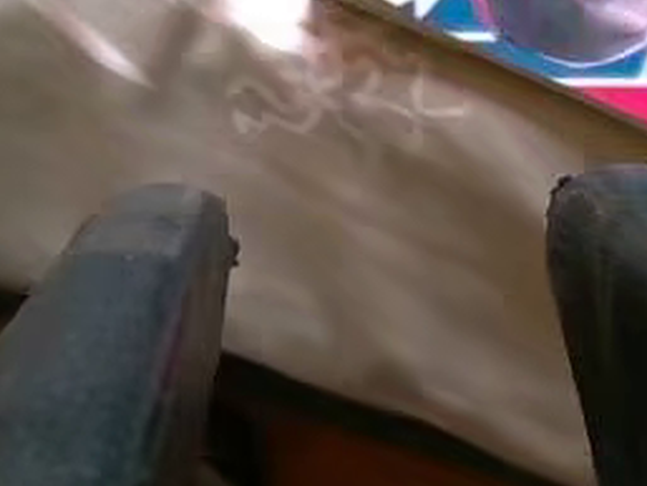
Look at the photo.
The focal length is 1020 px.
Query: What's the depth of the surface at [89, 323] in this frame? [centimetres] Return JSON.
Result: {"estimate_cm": 6.8}
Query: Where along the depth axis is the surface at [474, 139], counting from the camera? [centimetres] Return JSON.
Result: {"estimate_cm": 23.2}
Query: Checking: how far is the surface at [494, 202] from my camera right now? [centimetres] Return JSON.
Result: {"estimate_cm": 23.8}
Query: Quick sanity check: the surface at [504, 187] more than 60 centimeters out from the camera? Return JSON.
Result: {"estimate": false}
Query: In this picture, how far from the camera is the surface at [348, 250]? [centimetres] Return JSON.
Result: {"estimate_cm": 25.0}
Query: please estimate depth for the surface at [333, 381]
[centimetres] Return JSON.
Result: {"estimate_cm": 25.9}
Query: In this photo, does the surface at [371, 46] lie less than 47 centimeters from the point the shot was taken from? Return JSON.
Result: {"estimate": true}
